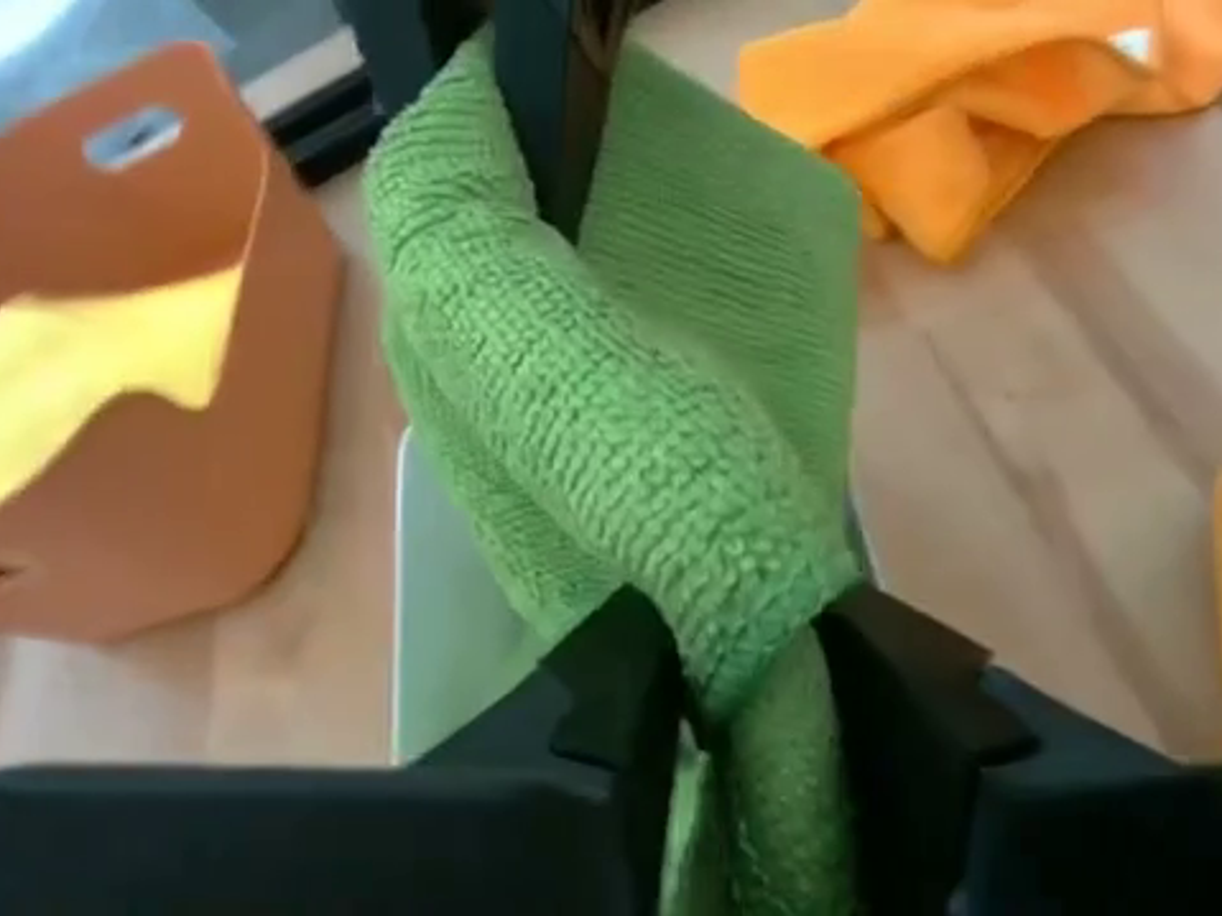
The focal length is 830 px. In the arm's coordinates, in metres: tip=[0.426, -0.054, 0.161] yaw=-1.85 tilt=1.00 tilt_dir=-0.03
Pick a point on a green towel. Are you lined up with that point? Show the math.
Green towel: pixel (741, 669)
Spot straight below the gripper: (740, 612)
Error right in the picture ≈ 0.005 m
Error up in the picture ≈ -0.015 m
Picture right, in the arm's axes = (cos(yaw), sin(yaw)) = (cos(-1.85), sin(-1.85)) = (-0.276, -0.961)
Picture up, in the arm's axes = (-sin(yaw), cos(yaw)) = (0.961, -0.276)
Move = error right * picture right + error up * picture up = 0.005 * (-0.276, -0.961) + (-0.015) * (0.961, -0.276) = (-0.016, -0.001) m
New position = tip + move = (0.426, -0.054) + (-0.016, -0.001) = (0.410, -0.055) m
Distance to move = sqrt((-0.016)^2 + (-0.001)^2) = 0.016 m
Lined up (within 0.02 m)? 0.016 < 0.02, so yes
